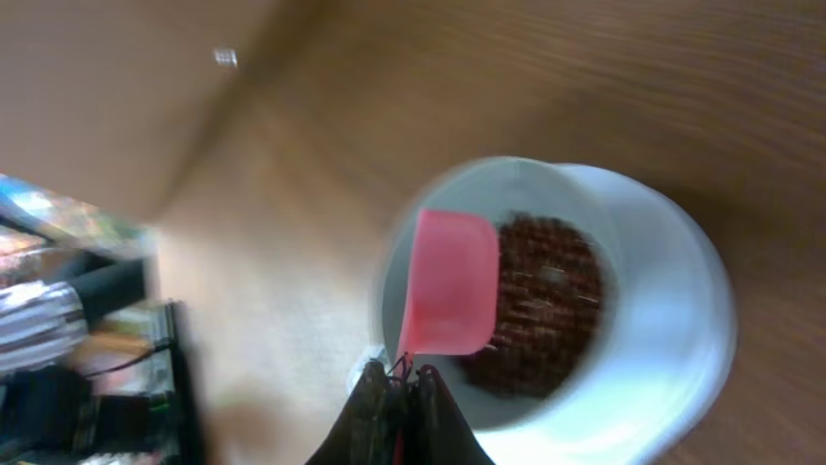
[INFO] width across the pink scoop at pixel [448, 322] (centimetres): 2.3
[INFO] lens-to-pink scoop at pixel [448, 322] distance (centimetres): 10.4
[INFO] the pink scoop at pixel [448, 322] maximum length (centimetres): 3.7
